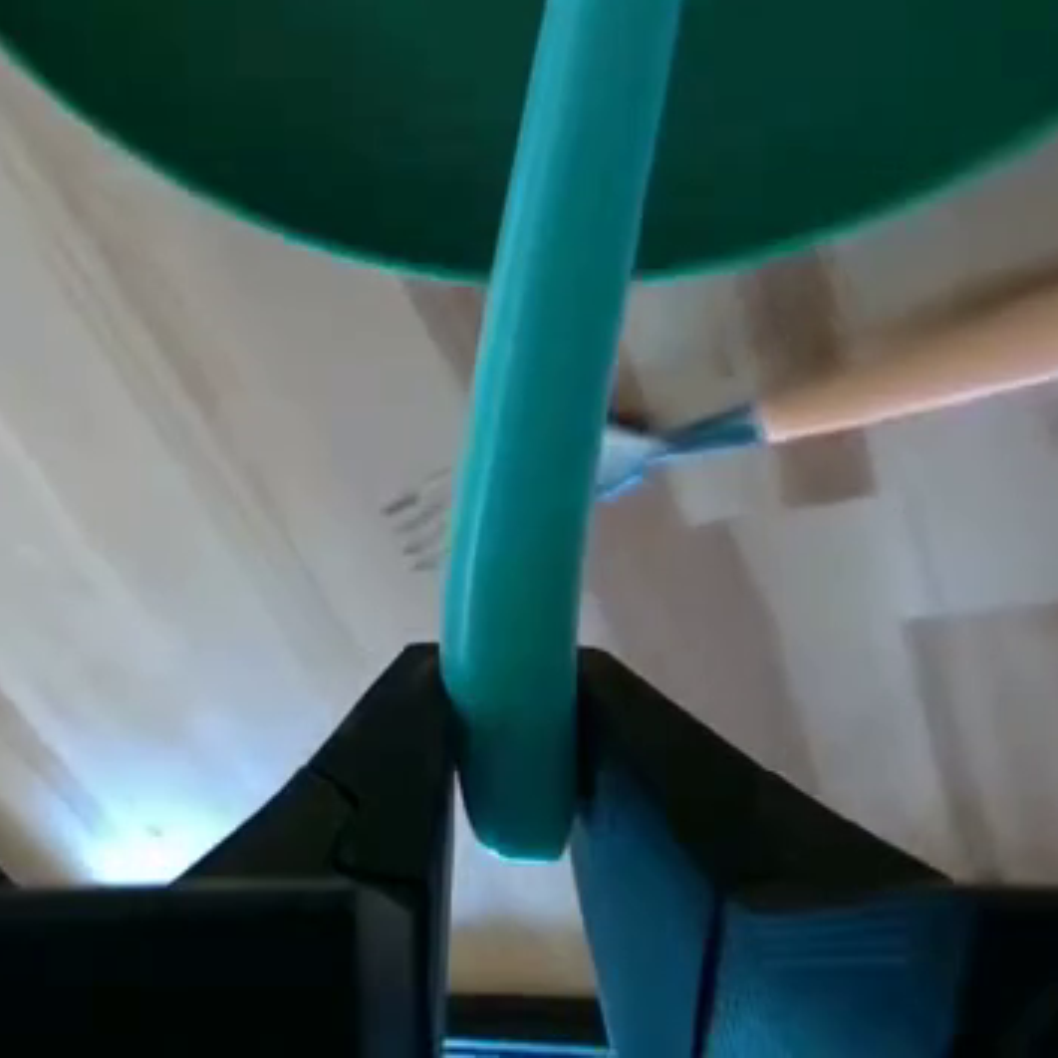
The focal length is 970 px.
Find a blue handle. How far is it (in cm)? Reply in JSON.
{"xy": [602, 58], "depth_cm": 7.7}
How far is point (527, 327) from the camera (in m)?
0.080
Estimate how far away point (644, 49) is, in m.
0.078
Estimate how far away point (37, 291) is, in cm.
25.1
